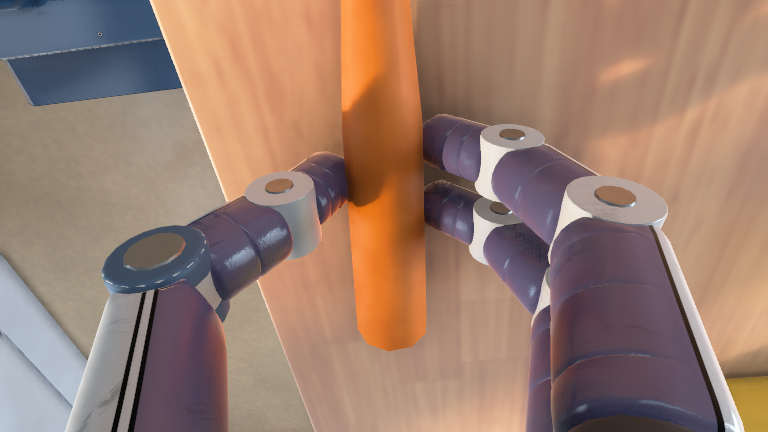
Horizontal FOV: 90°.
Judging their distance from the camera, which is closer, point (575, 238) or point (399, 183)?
point (575, 238)

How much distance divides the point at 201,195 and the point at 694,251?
1224 millimetres

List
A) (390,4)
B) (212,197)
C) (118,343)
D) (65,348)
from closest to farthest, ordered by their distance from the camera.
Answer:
(118,343), (390,4), (212,197), (65,348)

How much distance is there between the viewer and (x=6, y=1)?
616mm

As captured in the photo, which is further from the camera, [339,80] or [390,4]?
[339,80]

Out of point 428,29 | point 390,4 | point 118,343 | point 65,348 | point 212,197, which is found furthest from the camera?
point 65,348

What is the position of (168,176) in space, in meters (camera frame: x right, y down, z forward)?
(-0.635, -0.116, 1.139)

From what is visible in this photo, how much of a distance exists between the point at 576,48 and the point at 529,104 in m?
0.02

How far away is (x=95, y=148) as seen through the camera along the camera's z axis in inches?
43.00

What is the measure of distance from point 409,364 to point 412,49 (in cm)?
15.5

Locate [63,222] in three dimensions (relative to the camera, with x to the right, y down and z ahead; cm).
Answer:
(-101.5, 2.1, 122.5)

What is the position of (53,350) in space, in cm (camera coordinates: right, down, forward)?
(-123.0, 50.1, 144.0)

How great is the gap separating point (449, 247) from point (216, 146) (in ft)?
0.32

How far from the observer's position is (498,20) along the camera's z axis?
0.374 ft

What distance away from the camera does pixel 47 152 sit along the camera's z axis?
3.603 ft

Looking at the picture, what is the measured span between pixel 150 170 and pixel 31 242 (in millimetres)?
539

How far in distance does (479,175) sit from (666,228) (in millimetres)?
100

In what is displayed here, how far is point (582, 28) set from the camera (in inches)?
4.54

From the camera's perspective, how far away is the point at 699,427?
0.131ft

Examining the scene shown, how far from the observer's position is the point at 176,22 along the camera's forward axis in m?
0.11

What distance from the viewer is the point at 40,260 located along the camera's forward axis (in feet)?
4.29

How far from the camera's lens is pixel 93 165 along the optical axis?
112.0cm

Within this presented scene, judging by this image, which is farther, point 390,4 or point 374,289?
point 374,289
